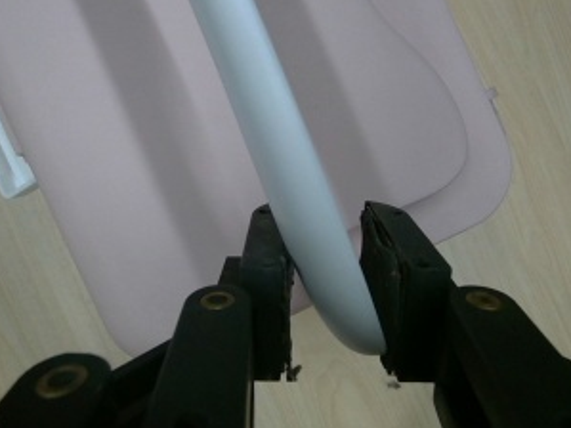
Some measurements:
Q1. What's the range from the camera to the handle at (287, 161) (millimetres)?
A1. roughly 70 millimetres

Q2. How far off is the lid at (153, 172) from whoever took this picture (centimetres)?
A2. roughly 12.3 centimetres

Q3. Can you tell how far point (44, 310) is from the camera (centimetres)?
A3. roughly 27.4 centimetres

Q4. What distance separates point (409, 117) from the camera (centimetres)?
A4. roughly 13.9 centimetres

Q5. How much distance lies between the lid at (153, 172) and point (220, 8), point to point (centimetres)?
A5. roughly 6.5 centimetres

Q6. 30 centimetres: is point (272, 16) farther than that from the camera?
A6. no

